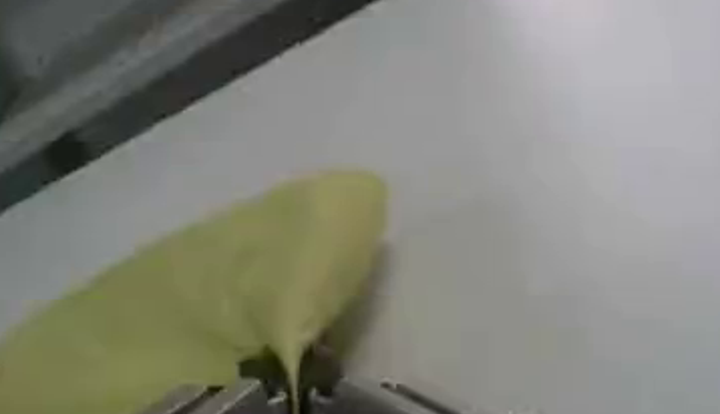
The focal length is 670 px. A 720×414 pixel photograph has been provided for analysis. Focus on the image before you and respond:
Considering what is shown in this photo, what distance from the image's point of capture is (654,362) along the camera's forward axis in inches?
7.61

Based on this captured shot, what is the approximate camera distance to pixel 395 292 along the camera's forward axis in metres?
0.263

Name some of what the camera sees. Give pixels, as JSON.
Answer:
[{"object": "cloth", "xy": [169, 330]}]

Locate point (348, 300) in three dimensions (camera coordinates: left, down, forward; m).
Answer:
(0.005, 0.037, 0.264)

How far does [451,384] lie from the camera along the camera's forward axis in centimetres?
21.8

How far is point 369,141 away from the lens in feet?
1.163

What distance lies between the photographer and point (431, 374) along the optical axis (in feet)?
0.738

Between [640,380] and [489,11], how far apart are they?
0.845ft

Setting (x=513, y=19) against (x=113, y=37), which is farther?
(x=113, y=37)

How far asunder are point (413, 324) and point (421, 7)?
0.265m

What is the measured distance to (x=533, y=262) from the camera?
0.792 ft

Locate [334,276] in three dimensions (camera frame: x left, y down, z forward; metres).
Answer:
(0.010, 0.027, 0.259)

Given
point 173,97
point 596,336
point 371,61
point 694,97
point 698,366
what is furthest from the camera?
point 173,97

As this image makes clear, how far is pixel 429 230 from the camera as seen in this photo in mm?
281

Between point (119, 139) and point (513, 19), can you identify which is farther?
point (119, 139)

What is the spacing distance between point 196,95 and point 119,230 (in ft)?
3.322

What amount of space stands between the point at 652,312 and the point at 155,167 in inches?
14.26

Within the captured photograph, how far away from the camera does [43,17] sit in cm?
130.9
